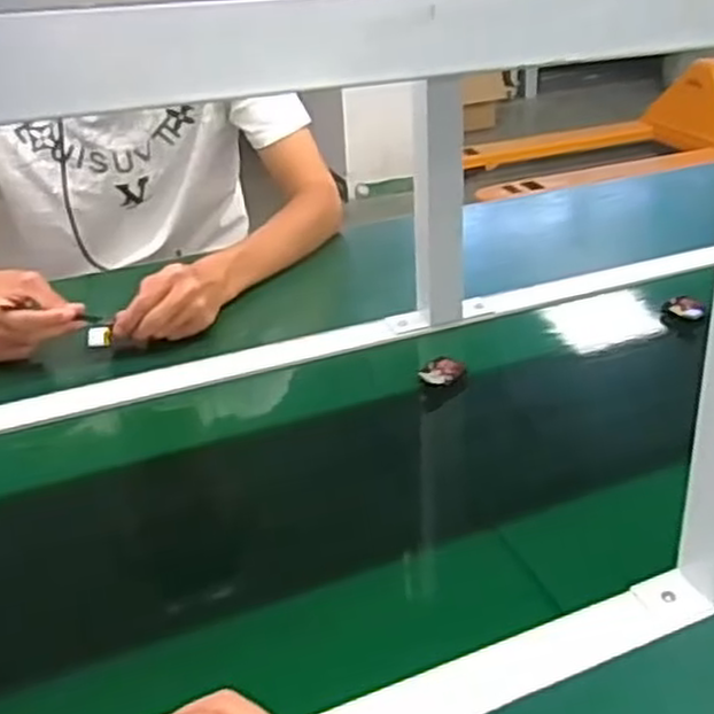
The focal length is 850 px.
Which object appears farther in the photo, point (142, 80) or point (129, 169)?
point (129, 169)

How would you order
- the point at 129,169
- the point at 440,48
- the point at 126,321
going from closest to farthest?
the point at 440,48, the point at 126,321, the point at 129,169

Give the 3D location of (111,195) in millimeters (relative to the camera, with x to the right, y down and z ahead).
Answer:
(-309, -208, 1092)

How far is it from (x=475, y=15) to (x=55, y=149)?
80.1 centimetres

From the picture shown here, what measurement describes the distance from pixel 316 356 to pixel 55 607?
0.48 meters

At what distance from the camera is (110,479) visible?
115.6 centimetres

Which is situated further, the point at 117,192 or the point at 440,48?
the point at 117,192

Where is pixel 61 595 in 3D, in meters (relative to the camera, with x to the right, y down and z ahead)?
(-0.362, 0.290, 1.121)

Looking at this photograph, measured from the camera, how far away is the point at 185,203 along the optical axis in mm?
1124

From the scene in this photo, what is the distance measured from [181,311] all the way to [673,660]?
0.56 meters

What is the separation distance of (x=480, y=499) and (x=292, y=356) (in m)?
0.27

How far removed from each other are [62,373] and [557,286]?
52.0 cm

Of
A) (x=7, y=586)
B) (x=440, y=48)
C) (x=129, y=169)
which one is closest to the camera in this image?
(x=440, y=48)

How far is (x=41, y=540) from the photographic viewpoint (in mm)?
1110

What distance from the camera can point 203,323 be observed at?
0.90 m

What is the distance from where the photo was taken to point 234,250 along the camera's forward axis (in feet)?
3.13

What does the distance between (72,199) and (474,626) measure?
0.75 metres

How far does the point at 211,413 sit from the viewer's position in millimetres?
1312

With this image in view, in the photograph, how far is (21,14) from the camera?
11.67 inches

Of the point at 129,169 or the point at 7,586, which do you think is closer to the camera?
the point at 7,586

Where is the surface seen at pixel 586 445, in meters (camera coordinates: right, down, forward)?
(0.251, 0.096, 0.921)

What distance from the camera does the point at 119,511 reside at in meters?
1.15

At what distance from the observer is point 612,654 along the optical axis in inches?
20.66
